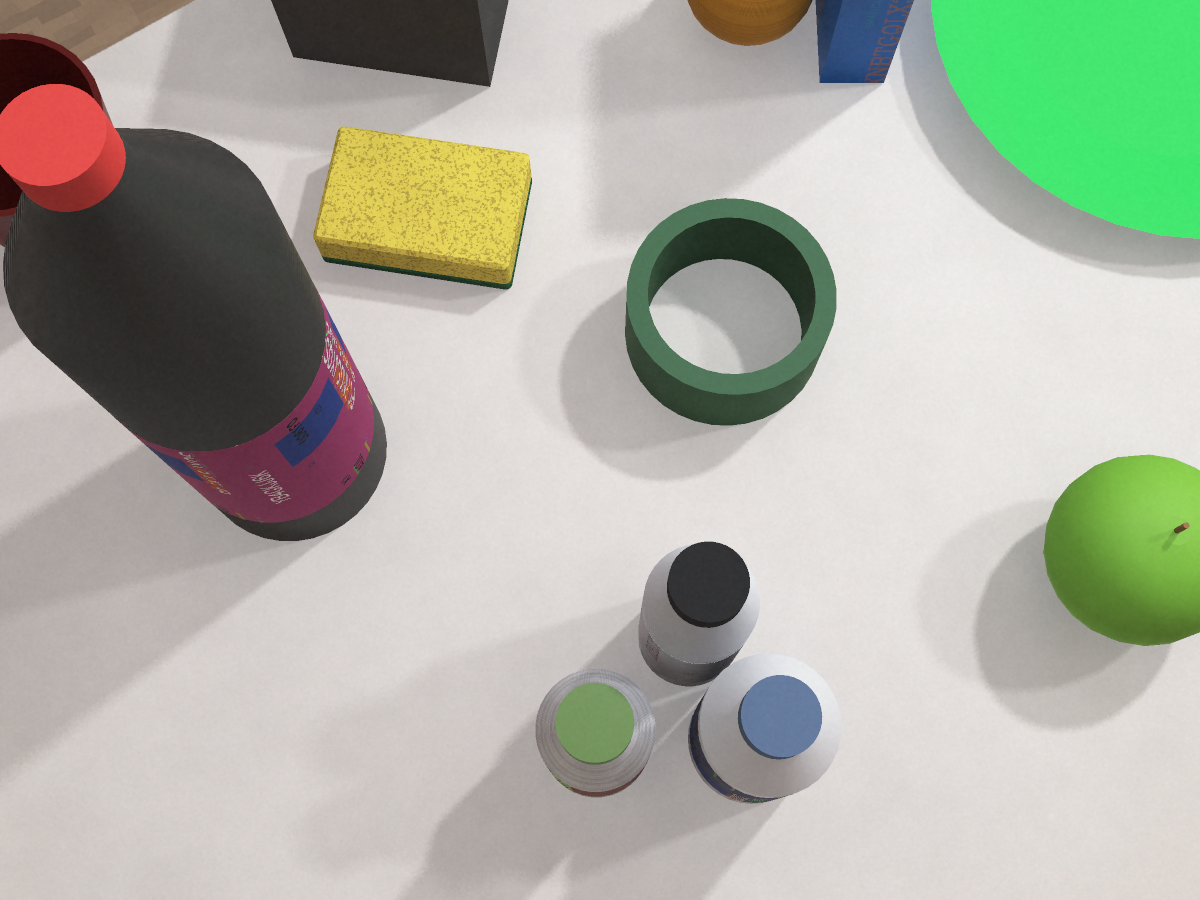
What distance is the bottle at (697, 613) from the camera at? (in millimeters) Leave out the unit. 520
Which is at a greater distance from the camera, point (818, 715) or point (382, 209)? point (382, 209)
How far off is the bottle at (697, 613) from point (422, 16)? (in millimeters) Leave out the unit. 330
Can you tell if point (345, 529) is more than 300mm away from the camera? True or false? True
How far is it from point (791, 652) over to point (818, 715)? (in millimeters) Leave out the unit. 125
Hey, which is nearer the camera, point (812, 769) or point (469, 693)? point (812, 769)
